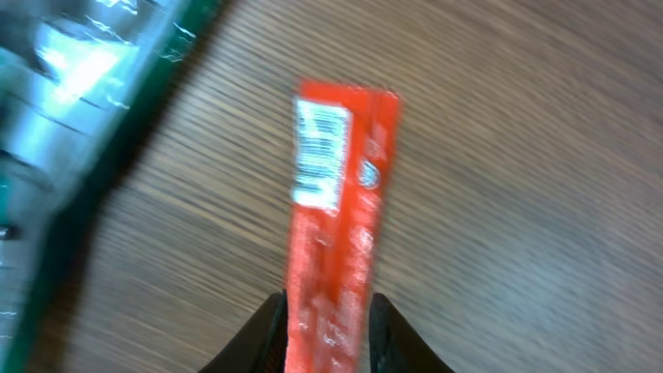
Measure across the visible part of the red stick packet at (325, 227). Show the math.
Physical size ≈ 2.9 cm
Edges: (292, 226), (376, 231)
Size in the image = √((376 − 292)² + (231 − 226)²) = 84 px
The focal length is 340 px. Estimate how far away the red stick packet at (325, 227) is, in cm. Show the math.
Depth = focal length × physical size ÷ size in the image = 340 × 2.9 ÷ 84 = 11.7 cm
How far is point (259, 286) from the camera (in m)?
0.12
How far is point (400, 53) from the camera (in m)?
0.11
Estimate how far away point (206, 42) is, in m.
0.11
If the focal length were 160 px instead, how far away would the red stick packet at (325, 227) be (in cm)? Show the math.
Depth = focal length × physical size ÷ size in the image = 160 × 2.9 ÷ 84 = 5.5 cm
